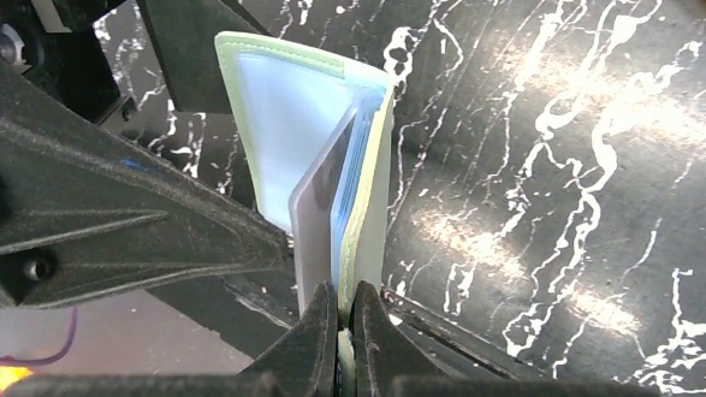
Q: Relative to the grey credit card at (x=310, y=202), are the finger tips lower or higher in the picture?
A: Lower.
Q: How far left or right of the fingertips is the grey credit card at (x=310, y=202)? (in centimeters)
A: 1.1 cm to the left.
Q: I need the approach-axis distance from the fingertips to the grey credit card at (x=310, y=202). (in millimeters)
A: 20 mm.
